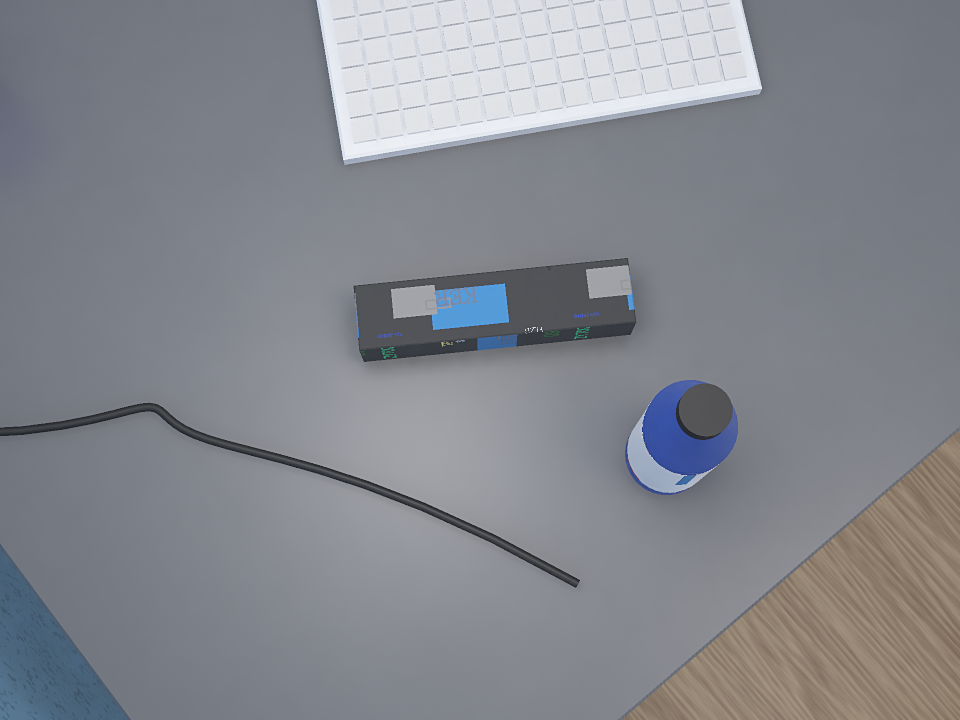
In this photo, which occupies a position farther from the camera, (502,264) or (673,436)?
(502,264)

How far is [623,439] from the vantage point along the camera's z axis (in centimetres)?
95.8

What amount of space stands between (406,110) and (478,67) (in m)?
0.06

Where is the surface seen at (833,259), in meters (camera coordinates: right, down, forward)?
(0.247, -0.070, 0.984)

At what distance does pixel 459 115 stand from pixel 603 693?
40.8 centimetres

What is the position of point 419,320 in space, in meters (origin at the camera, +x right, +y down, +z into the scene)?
(-0.040, -0.026, 0.935)

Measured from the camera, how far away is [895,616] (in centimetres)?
186.2

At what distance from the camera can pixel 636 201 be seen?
993 millimetres

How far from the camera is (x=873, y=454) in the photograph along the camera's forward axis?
3.134 ft

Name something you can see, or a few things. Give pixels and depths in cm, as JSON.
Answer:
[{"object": "keyboard", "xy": [522, 66], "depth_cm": 100.0}]

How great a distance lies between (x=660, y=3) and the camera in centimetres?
100.6

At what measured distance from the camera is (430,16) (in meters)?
1.00

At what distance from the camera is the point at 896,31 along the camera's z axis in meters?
1.02

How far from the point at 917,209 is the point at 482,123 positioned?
1.026 ft

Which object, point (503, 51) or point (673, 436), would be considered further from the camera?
point (503, 51)

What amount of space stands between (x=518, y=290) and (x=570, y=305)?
0.04 metres

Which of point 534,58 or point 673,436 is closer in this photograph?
point 673,436

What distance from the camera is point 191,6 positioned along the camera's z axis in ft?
3.36
